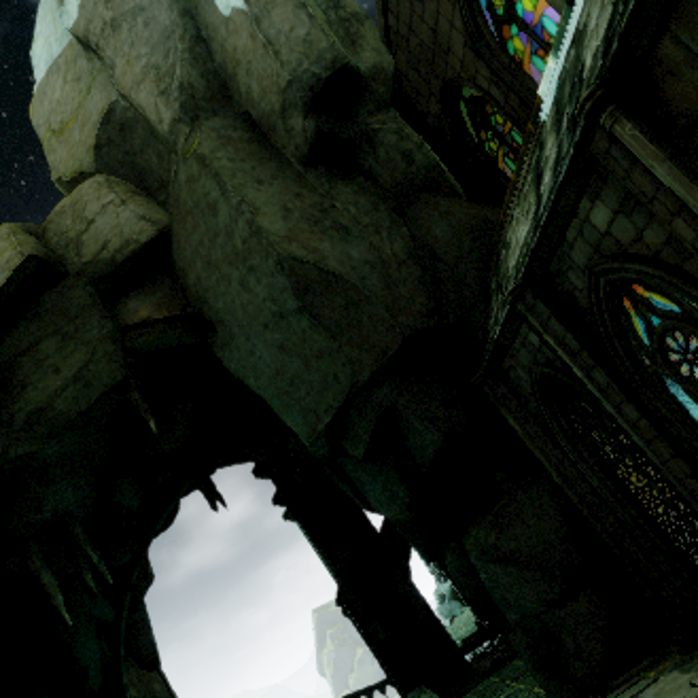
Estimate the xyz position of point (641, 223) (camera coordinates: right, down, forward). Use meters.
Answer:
(2.91, -1.19, 7.55)

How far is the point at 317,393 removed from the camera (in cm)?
1384

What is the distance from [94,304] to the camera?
1499 cm

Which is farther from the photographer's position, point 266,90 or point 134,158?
point 134,158

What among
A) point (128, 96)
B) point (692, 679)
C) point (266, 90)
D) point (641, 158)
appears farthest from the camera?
point (128, 96)

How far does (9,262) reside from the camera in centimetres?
1401

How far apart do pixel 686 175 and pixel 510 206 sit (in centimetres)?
546

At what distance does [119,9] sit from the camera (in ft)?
53.2

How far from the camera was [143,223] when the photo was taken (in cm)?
1521

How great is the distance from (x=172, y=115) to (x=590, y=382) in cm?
1069

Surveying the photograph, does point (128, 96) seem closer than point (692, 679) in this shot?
No

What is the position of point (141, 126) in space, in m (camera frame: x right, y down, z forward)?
(-5.01, -5.13, 16.61)

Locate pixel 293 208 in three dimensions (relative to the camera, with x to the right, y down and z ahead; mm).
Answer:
(-1150, -2595, 13637)

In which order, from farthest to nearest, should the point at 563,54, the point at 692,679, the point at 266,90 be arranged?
1. the point at 266,90
2. the point at 692,679
3. the point at 563,54

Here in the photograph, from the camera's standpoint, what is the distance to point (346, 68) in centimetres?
1389

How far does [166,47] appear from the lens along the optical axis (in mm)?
15644

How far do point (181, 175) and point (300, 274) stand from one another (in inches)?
153

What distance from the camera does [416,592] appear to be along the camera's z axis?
25.1 metres

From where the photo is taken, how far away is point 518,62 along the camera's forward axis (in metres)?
15.1

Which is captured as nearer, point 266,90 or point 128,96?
point 266,90

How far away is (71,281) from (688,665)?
45.5ft

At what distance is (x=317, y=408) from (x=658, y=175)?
8.46m

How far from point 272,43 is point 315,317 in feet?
17.1
